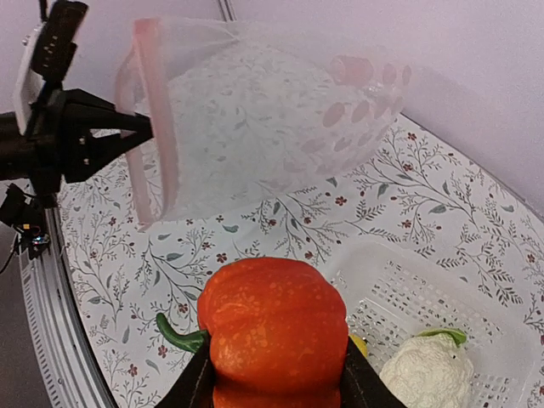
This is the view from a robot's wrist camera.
(1) Depth of point <510, 241> from the viewer? Answer in centimeters.
Solution: The distance from the camera to point <510, 241> comes out to 33.8 cm.
(2) How much distance separates the camera from point <482, 331>? Answer in centimeters.
Solution: From the lens, point <482, 331> is about 28.8 cm away.
(3) Where along the depth axis is point <453, 154>, counting from the camera? Answer in centimeters.
Solution: Along the camera's viewing axis, point <453, 154> is 44.0 cm out.
(4) Point <121, 360> to point <453, 154>, how far? Answer in centimeters.
Solution: Point <121, 360> and point <453, 154> sit about 64.9 cm from each other.
(5) i need the depth for point <427, 353>
Answer in centimeters.
Solution: Point <427, 353> has a depth from the camera of 24.0 cm.
(6) Please report the distance between the lens and point <413, 328>. Answer in centimeters.
Solution: The distance from the camera to point <413, 328> comes out to 31.5 cm.
(7) Could you figure out which of point <121, 360> and point <507, 66> is farther away?
Solution: Of point <121, 360> and point <507, 66>, the one sitting further away is point <121, 360>.
(8) How far do you reckon point <510, 241> is from point <507, 66>? Answer in centimeters.
Solution: Between point <510, 241> and point <507, 66>, the distance is 25.9 cm.
